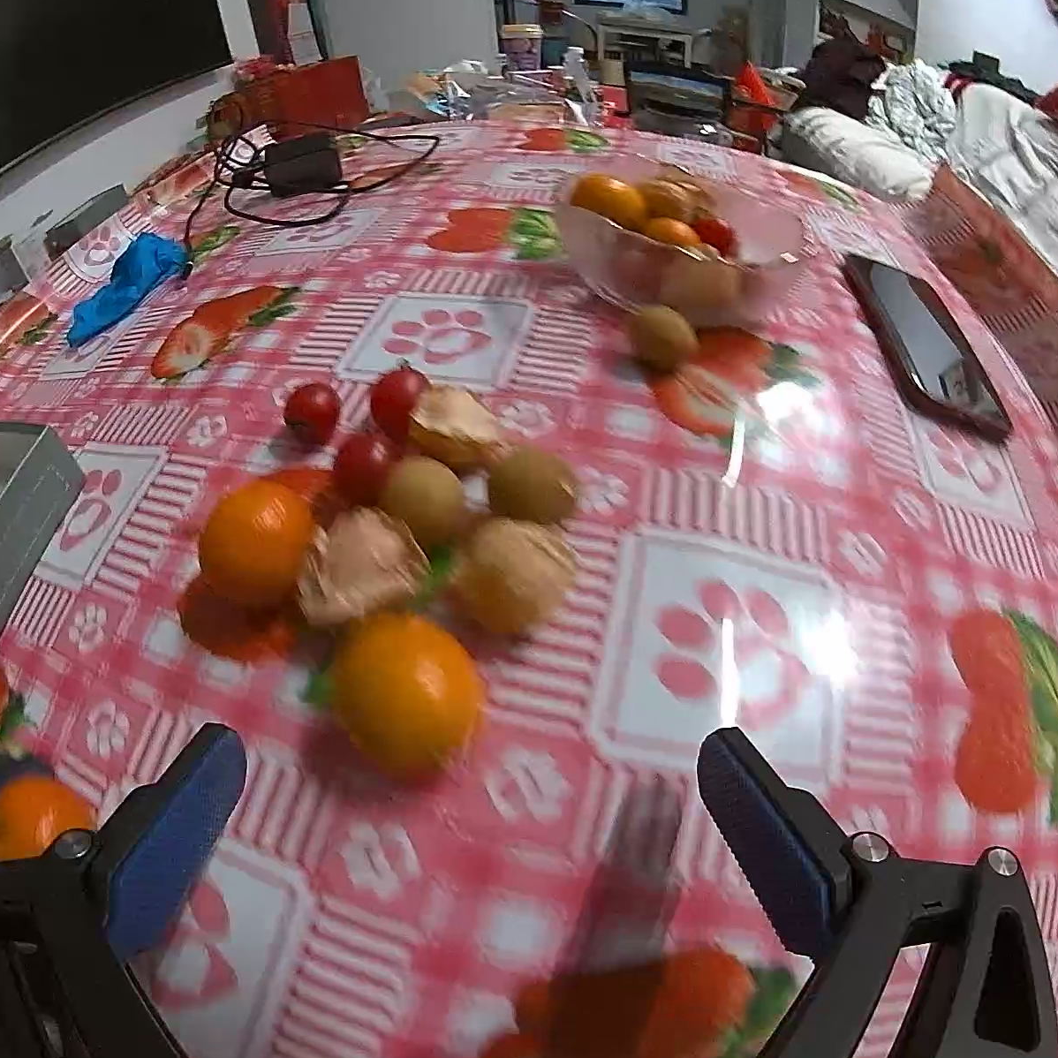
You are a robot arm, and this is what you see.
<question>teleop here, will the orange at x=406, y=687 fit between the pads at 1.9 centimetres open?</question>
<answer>no</answer>
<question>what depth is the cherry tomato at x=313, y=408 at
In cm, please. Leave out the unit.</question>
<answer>18.0</answer>
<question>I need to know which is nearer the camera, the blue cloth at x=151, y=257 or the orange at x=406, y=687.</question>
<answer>orange</answer>
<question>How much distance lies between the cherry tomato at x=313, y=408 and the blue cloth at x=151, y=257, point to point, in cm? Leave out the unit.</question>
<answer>26.2</answer>
